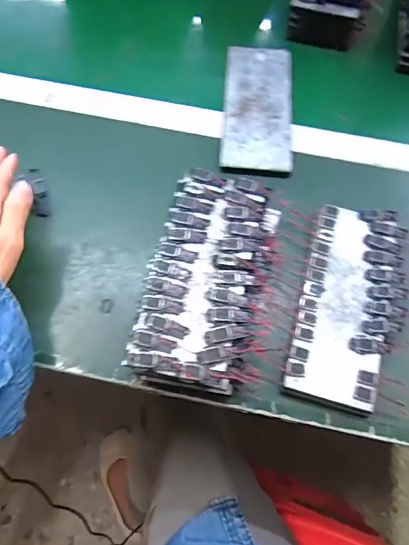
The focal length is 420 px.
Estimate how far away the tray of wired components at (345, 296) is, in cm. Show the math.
Edges: (374, 209), (334, 405)
Physical span ~ 19.8 cm
Span in the image = sqrt((374 - 334)**2 + (405 - 209)**2) = 200 px
Distance from the camera = focal length * physical span / span in the image = 420 * 19.8 / 200 = 41.6 cm
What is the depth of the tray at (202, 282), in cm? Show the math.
Edges: (232, 179), (186, 389)
Physical span ~ 20.6 cm
Span in the image = sqrt((232 - 186)**2 + (389 - 179)**2) = 215 px
Distance from the camera = focal length * physical span / span in the image = 420 * 20.6 / 215 = 40.2 cm
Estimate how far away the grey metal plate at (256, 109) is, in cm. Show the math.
Edges: (262, 48), (255, 170)
Physical span ~ 15.2 cm
Span in the image = sqrt((262 - 255)**2 + (170 - 48)**2) = 122 px
Distance from the camera = focal length * physical span / span in the image = 420 * 15.2 / 122 = 52.3 cm
